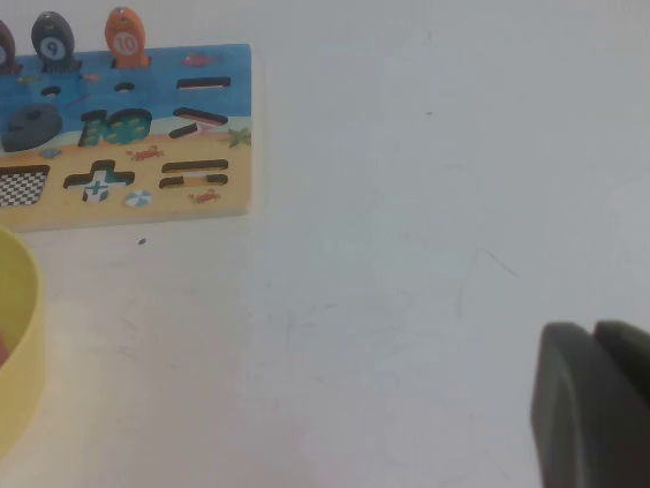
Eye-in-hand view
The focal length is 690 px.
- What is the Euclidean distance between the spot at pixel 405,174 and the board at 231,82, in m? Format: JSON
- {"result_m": 0.143}
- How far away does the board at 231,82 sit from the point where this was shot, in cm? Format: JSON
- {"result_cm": 44.8}
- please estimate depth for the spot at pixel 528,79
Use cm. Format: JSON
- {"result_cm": 44.9}
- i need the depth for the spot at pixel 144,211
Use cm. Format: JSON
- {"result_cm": 35.3}
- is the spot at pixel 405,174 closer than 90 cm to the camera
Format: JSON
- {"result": true}
